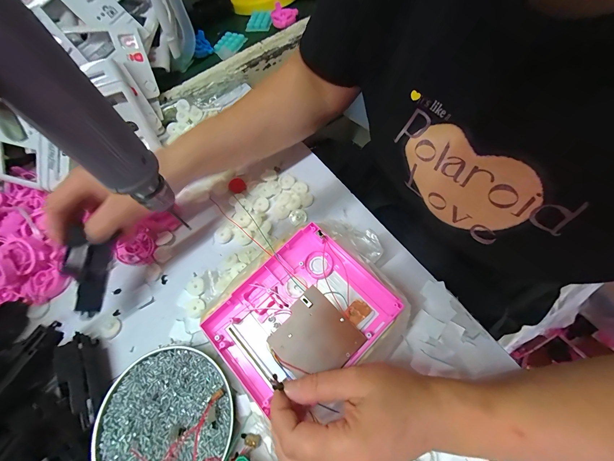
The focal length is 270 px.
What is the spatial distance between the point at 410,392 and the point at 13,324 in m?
0.45

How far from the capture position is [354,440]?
173 millimetres

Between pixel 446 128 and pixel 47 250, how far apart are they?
0.47 metres

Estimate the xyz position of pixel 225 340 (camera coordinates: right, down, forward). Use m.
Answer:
(-0.084, 0.114, 0.283)

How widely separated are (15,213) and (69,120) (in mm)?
373

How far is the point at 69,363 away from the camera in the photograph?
29.4cm

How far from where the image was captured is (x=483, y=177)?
19.9 cm

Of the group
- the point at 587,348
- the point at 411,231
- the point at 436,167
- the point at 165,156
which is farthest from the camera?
the point at 587,348

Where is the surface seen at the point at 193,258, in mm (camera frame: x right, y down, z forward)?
(-150, 37, 360)

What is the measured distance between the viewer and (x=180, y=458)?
26.1 cm

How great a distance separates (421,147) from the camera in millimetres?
223

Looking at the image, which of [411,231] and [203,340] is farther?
[411,231]

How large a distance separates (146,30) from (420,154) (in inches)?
20.14

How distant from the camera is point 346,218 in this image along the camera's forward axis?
36.3cm

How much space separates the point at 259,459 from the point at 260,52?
60.8 centimetres

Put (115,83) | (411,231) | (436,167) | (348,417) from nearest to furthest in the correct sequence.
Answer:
(348,417) → (436,167) → (411,231) → (115,83)

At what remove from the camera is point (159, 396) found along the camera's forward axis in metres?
0.28

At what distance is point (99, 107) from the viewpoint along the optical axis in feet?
0.45

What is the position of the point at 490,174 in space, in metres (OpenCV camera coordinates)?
(0.131, -0.040, 0.195)

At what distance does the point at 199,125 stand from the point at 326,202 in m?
0.18

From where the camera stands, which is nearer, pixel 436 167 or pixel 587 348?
pixel 436 167

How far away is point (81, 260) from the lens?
10.81 inches

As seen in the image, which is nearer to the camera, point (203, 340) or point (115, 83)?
point (203, 340)
